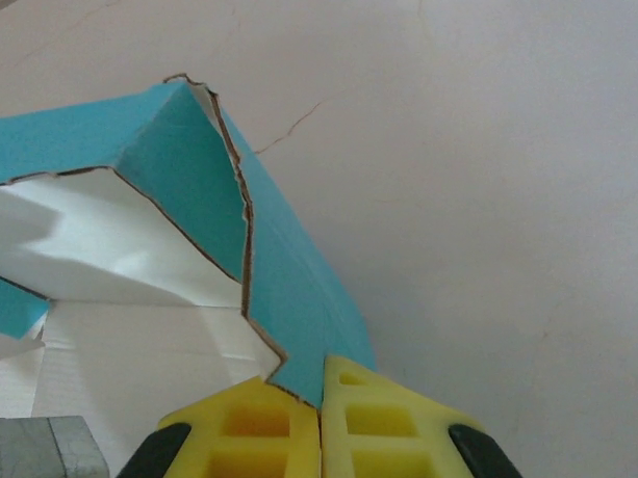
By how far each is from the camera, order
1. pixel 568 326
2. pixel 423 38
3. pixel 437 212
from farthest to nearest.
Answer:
pixel 423 38
pixel 437 212
pixel 568 326

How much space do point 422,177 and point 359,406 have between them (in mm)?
137

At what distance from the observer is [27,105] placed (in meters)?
0.31

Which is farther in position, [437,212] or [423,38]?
[423,38]

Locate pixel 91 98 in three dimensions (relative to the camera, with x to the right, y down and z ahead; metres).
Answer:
(-0.163, -0.101, 0.288)

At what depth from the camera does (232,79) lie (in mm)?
245

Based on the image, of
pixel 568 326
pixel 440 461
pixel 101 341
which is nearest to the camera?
pixel 440 461

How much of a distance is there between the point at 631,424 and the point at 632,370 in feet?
0.06

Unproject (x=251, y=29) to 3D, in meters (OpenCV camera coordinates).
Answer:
(-0.042, -0.130, 0.249)

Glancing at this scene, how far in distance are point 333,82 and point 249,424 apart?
18.8 cm

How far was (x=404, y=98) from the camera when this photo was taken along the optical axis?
0.663 feet

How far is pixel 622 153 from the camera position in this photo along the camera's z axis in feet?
0.53

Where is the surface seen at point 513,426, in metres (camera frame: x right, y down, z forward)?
(0.073, 0.070, 0.153)

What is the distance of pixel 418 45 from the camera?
0.21m

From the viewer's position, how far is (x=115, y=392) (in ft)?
0.72

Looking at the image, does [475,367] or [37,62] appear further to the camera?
[37,62]

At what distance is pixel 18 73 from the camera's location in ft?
1.08

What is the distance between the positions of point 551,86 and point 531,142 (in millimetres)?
28

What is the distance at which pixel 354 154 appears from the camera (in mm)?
204

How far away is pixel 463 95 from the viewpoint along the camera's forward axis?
7.55 inches

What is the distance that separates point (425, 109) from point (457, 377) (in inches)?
4.83

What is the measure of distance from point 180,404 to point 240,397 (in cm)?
15.2

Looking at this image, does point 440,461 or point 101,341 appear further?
point 101,341
